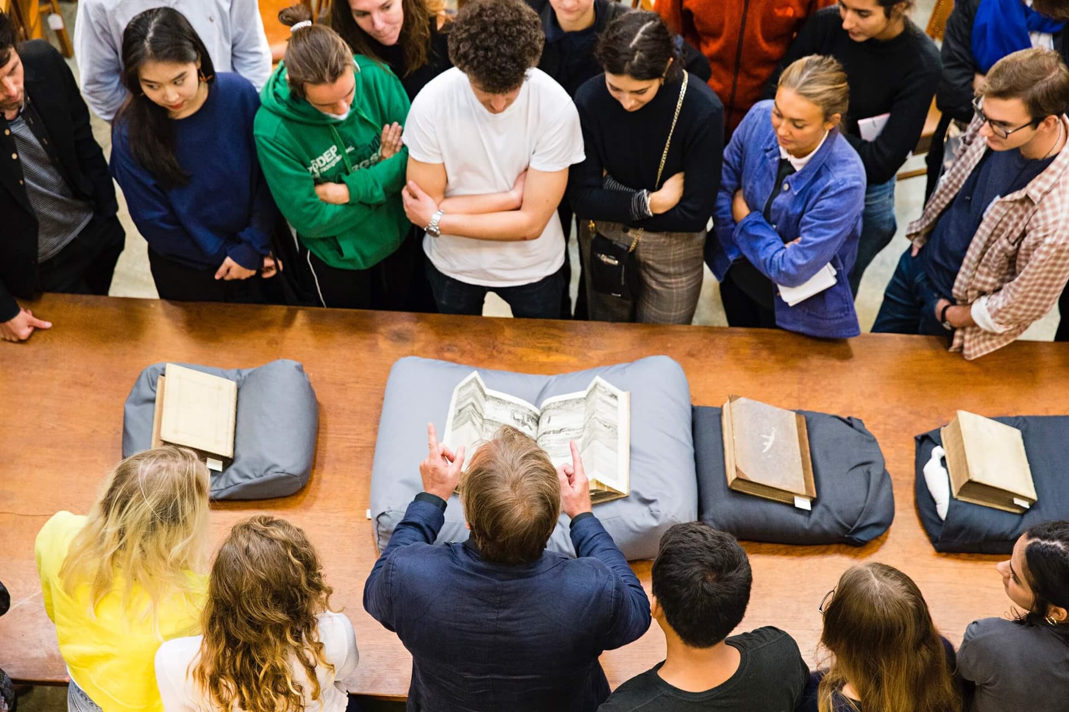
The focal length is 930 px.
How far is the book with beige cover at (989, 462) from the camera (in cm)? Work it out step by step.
Edge pixels: (989, 418), (989, 507)
Real span ≈ 24.3 cm
Span in the image = 507 - 418 = 89 px
Distance = focal length * real span / span in the image = 930 * 24.3 / 89 = 253.9 cm
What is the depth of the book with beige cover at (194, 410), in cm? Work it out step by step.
Edge pixels: (210, 374), (210, 469)
Real span ≈ 26.6 cm
Span in the image = 469 - 374 = 95 px
Distance = focal length * real span / span in the image = 930 * 26.6 / 95 = 260.4 cm
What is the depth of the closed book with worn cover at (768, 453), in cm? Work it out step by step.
Edge pixels: (729, 399), (808, 509)
Real span ≈ 37.4 cm
Span in the image = sqrt((808 - 729)^2 + (509 - 399)^2) = 135 px
Distance = focal length * real span / span in the image = 930 * 37.4 / 135 = 257.6 cm
